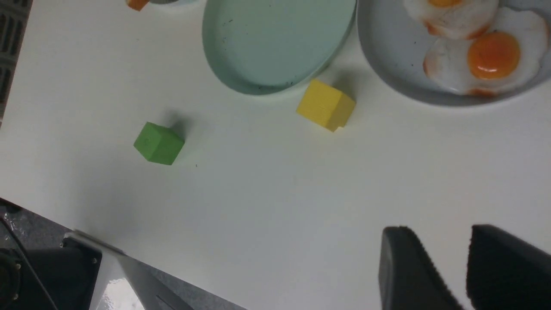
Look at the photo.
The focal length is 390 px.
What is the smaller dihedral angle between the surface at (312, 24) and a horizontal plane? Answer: 0 deg
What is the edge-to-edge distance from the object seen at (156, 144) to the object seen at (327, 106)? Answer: 6.6 in
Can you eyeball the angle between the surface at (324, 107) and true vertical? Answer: 89 deg
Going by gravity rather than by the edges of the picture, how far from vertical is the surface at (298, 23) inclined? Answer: 90 deg
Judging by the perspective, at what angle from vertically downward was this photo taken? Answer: 32 deg
